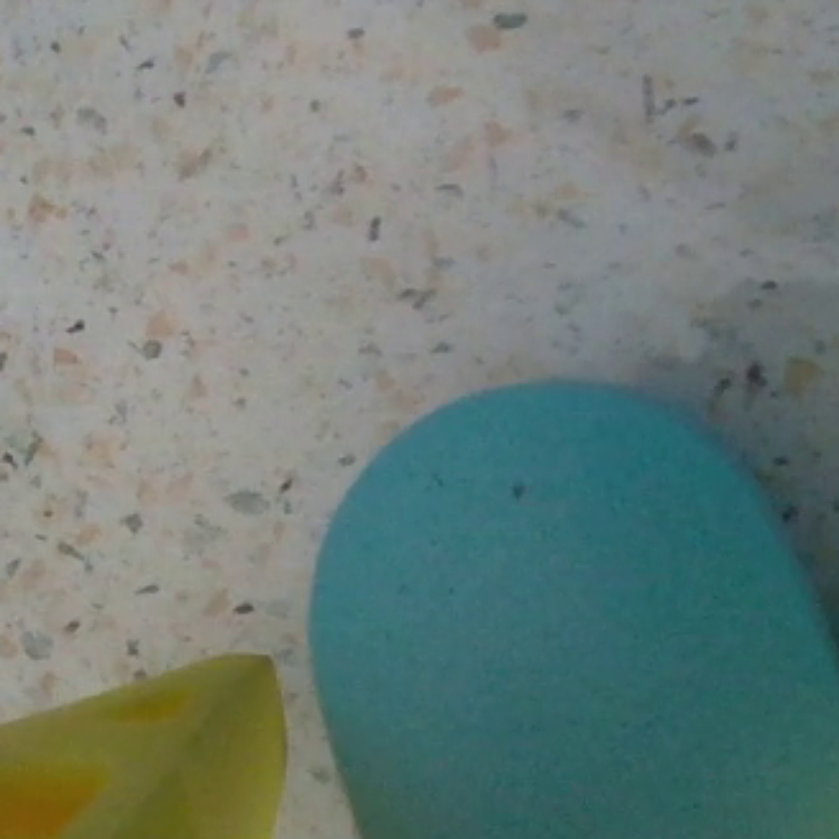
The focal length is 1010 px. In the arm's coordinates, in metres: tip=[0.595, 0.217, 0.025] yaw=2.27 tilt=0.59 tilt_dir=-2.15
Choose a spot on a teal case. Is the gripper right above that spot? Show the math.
Teal case: at (576, 681)
Spot straight below the gripper: (568, 704)
Error right in the image ≈ 0.004 m
Error up in the image ≈ 0.007 m
Image right, in the arm's axes = (cos(yaw), sin(yaw)) = (cos(2.27), sin(2.27)) = (-0.644, 0.765)
Image up, in the arm's axes = (-sin(yaw), cos(yaw)) = (-0.765, -0.644)
Move = error right × image right + error up × image up = 0.004 × (-0.644, 0.765) + 0.007 × (-0.765, -0.644) = (-0.008, -0.001) m
Goal = tip + move = (0.595, 0.217) + (-0.008, -0.001) = (0.587, 0.216) m
Distance to move = √((-0.008)² + (-0.001)²) = 0.008 m
Lined up (within 0.02 m)? 0.008 < 0.02, so yes
